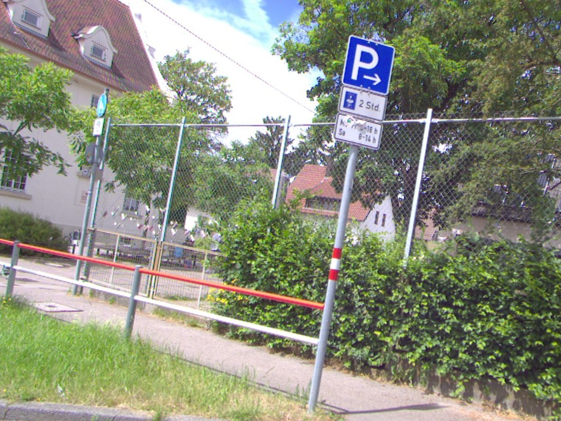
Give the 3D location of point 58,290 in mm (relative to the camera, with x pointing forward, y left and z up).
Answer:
(11116, 4361, -1568)

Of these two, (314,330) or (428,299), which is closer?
(428,299)

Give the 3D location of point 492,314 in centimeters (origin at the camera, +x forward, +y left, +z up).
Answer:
(534, -232, -108)

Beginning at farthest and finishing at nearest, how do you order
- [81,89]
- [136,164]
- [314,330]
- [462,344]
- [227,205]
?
[81,89]
[227,205]
[136,164]
[314,330]
[462,344]

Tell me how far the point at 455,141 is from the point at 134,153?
666 inches

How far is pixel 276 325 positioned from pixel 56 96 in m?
13.0

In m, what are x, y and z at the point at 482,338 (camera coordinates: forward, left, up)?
(5.36, -2.22, -1.35)

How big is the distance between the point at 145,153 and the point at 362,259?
50.8ft

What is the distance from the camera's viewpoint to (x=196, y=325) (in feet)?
27.0

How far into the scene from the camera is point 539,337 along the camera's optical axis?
500cm

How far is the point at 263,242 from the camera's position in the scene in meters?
7.57

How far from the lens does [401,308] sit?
6.09 meters

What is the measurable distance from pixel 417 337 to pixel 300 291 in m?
1.70

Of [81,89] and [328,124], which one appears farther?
[81,89]

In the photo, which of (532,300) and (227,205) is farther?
(227,205)

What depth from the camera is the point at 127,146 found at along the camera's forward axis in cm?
2107

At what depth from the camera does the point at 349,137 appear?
4.47m

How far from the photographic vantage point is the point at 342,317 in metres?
6.52

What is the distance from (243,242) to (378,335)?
259cm

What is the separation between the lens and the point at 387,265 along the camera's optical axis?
6.23 metres

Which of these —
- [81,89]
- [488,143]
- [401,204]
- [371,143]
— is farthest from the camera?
[81,89]

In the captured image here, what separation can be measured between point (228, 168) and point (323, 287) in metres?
19.9

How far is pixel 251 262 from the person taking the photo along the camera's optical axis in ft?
23.9
